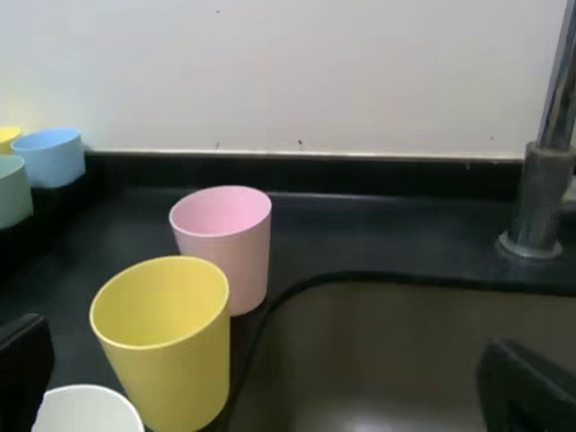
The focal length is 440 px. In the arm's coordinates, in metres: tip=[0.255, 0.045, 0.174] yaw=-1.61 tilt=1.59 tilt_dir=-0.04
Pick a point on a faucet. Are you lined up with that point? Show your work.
Faucet: at (529, 239)
Going straight down, the gripper lands: below the image
Offset right in the image ~ 0.207 m
Offset up in the image ~ 0.248 m
Image right, in the arm's axes = (cos(yaw), sin(yaw)) = (cos(-1.61), sin(-1.61)) = (-0.039, -0.999)
Image up, in the arm's axes = (-sin(yaw), cos(yaw)) = (0.999, -0.039)
Move = offset right * image right + offset up * image up = 0.207 * (-0.039, -0.999) + 0.248 * (0.999, -0.039) = (0.240, -0.216) m
New position = tip + move = (0.255, 0.045) + (0.240, -0.216) = (0.495, -0.171) m
Length of the move = sqrt(0.240**2 + (-0.216)**2) = 0.323 m
Lined up (within 0.02 m)? 0.323 >= 0.02, so no
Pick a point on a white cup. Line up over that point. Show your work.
White cup: at (81, 407)
Going straight down, the gripper lands: below the image
Offset right in the image ~ -0.127 m
Offset up in the image ~ 0.101 m
Image right, in the arm's axes = (cos(yaw), sin(yaw)) = (cos(-1.61), sin(-1.61)) = (-0.039, -0.999)
Image up, in the arm's axes = (-sin(yaw), cos(yaw)) = (0.999, -0.039)
Move = offset right * image right + offset up * image up = -0.127 * (-0.039, -0.999) + 0.101 * (0.999, -0.039) = (0.106, 0.123) m
New position = tip + move = (0.255, 0.045) + (0.106, 0.123) = (0.361, 0.168) m
Length of the move = sqrt(0.106**2 + 0.123**2) = 0.162 m
Lined up before the move (within 0.02 m)? 0.162 >= 0.02, so no
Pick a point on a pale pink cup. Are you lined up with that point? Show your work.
Pale pink cup: at (220, 216)
Going straight down, the gripper lands: below the image
Offset right in the image ~ -0.050 m
Offset up in the image ~ 0.235 m
Image right, in the arm's axes = (cos(yaw), sin(yaw)) = (cos(-1.61), sin(-1.61)) = (-0.039, -0.999)
Image up, in the arm's axes = (-sin(yaw), cos(yaw)) = (0.999, -0.039)
Move = offset right * image right + offset up * image up = -0.050 * (-0.039, -0.999) + 0.235 * (0.999, -0.039) = (0.237, 0.041) m
New position = tip + move = (0.255, 0.045) + (0.237, 0.041) = (0.492, 0.086) m
Length of the move = sqrt(0.237**2 + 0.041**2) = 0.241 m
Lined up (within 0.02 m)? 0.241 >= 0.02, so no
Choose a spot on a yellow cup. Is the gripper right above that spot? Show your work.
Yellow cup: at (161, 318)
Going straight down, the gripper lands: below the image
Offset right in the image ~ -0.081 m
Offset up in the image ~ 0.139 m
Image right, in the arm's axes = (cos(yaw), sin(yaw)) = (cos(-1.61), sin(-1.61)) = (-0.039, -0.999)
Image up, in the arm's axes = (-sin(yaw), cos(yaw)) = (0.999, -0.039)
Move = offset right * image right + offset up * image up = -0.081 * (-0.039, -0.999) + 0.139 * (0.999, -0.039) = (0.142, 0.075) m
New position = tip + move = (0.255, 0.045) + (0.142, 0.075) = (0.397, 0.120) m
Length of the move = sqrt(0.142**2 + 0.075**2) = 0.161 m
Lined up (within 0.02 m)? 0.161 >= 0.02, so no
